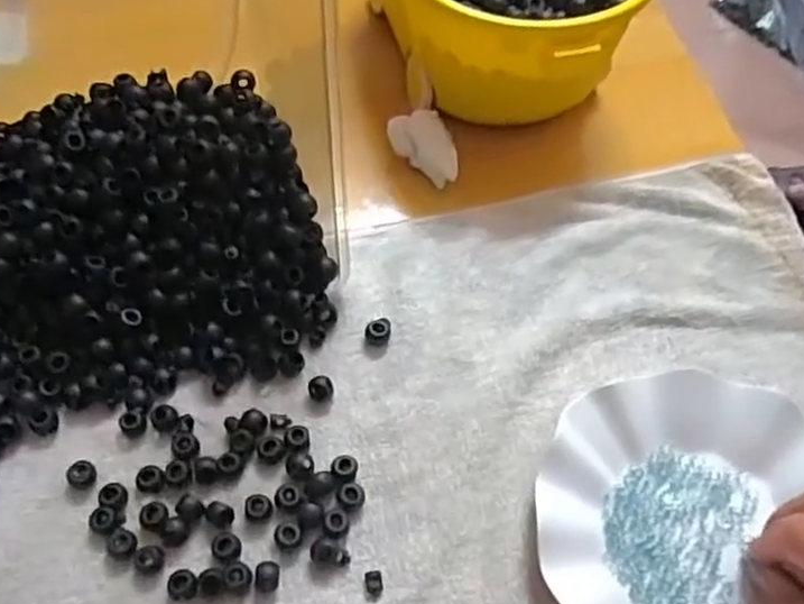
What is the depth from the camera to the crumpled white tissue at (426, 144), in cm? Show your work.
Edge pixels: (402, 114), (444, 187)
Real size across the line of sight ≈ 5.8 cm
Apparent size = √((444 − 402)² + (187 − 114)²) = 84 px
Focal length ≈ 750 px
Distance = focal length × real size ÷ apparent size = 750 × 5.8 ÷ 84 = 51.8 cm
